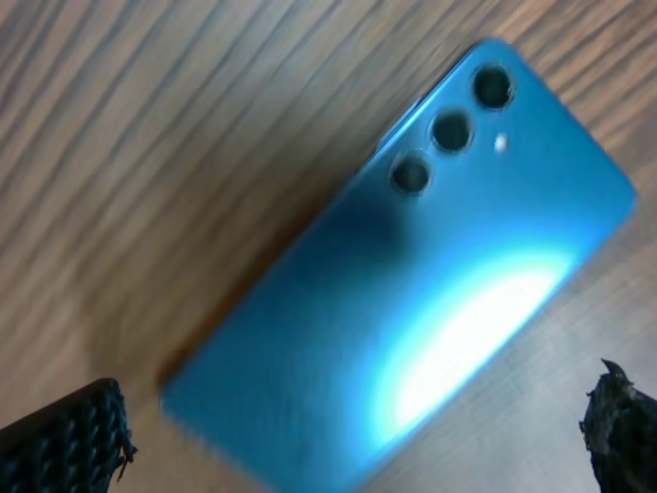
Relative to the camera, the spot at pixel [496, 28] sits at a depth of 13.1 centimeters.
As far as I can tell, the spot at pixel [582, 229] is 13.9 centimeters from the camera.
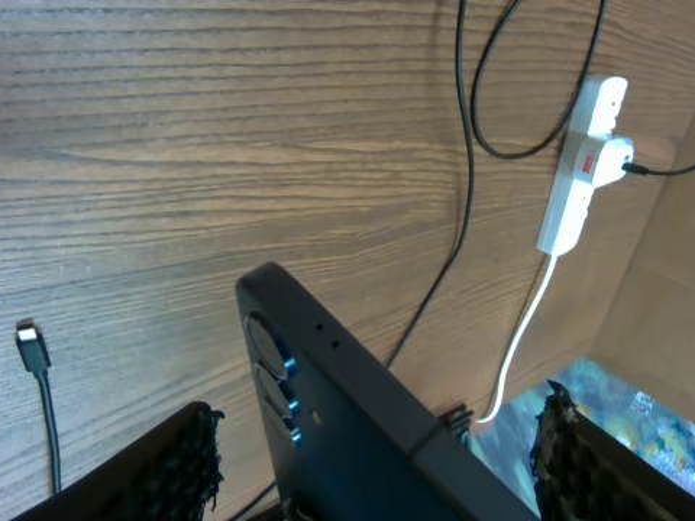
Relative to the camera, the spot at pixel [339, 275] sits at a depth of 38.7 centimeters.
As far as I can tell, the spot at pixel [327, 324] is 8.5 centimeters from the camera.
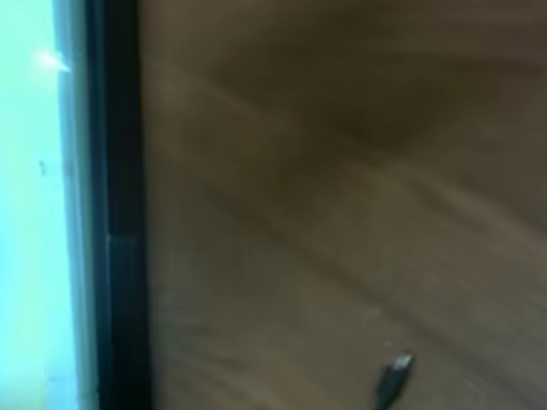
Relative to the camera, the spot at pixel [245, 42] sits at a depth of 52.1 centimeters.
As far as I can tell, the spot at pixel [319, 166] is 44.7 centimeters from the camera.
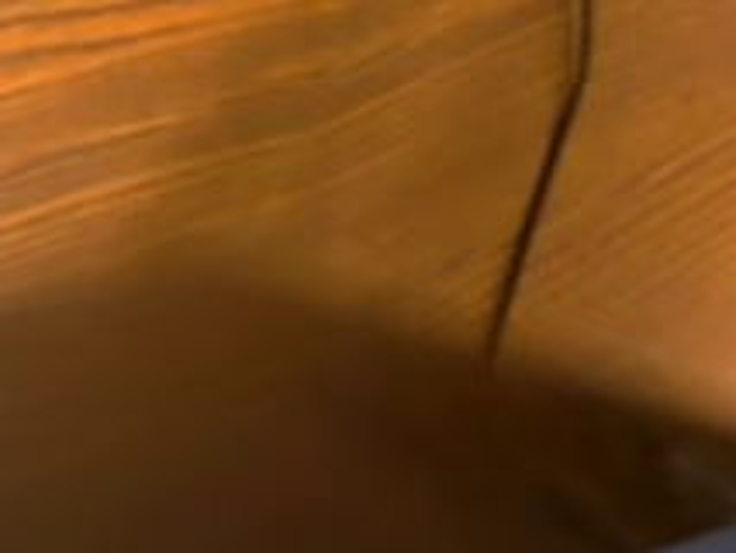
Relative to the camera, the spot at pixel [36, 181] sits at a depth of 30.6 centimeters.
As far as I can tell, the spot at pixel [675, 312] is 59.0 centimeters from the camera.
